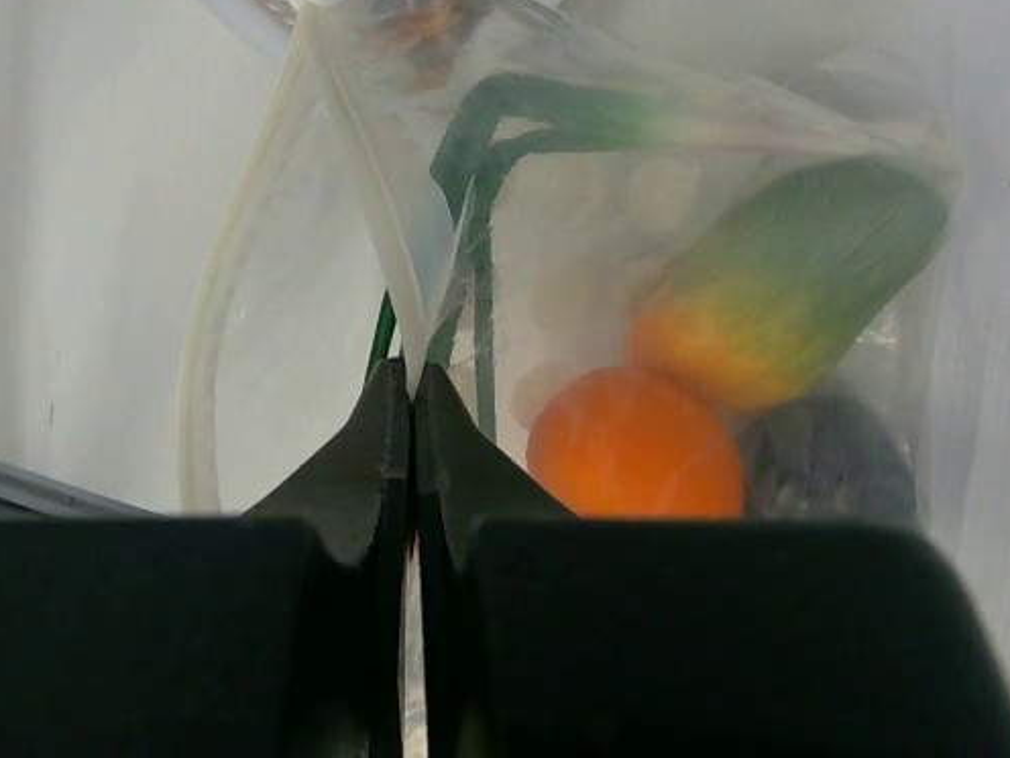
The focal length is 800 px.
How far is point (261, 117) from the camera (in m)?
0.429
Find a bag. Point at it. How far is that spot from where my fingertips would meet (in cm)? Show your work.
Where the fingertips would meet: at (412, 382), depth ~ 14.9 cm
Bag: at (654, 263), depth ~ 31.0 cm
Ahead = object depth - fingertip depth = 31.0 - 14.9 = 16.1 cm
Right of the fingertips ~ 9.2 cm
Down from the fingertips ~ -2.5 cm
Total distance = sqrt(ahead**2 + right**2 + down**2) = sqrt(16.1**2 + 9.2**2 + (-2.5)**2) = 18.7 cm
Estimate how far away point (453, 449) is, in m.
0.100
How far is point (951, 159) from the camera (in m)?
0.293
